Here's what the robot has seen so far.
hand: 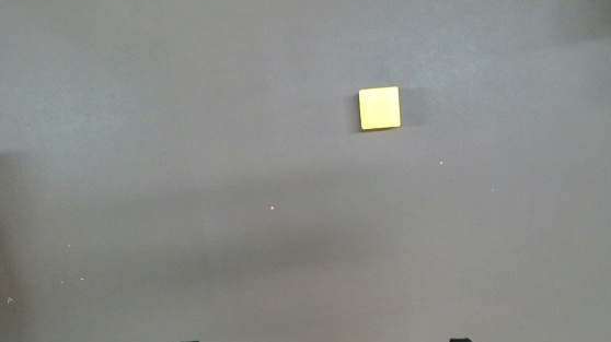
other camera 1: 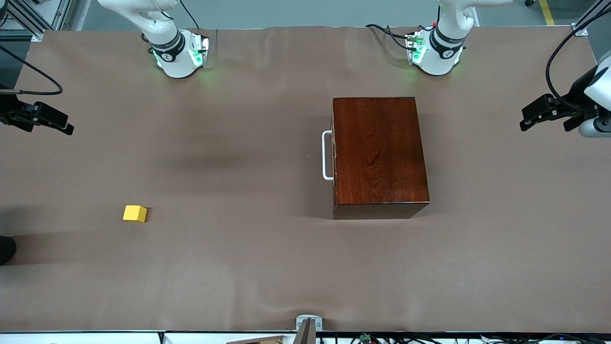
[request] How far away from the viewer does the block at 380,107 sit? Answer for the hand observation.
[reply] approx. 53.2 centimetres
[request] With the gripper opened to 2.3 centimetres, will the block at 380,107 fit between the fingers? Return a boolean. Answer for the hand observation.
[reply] false
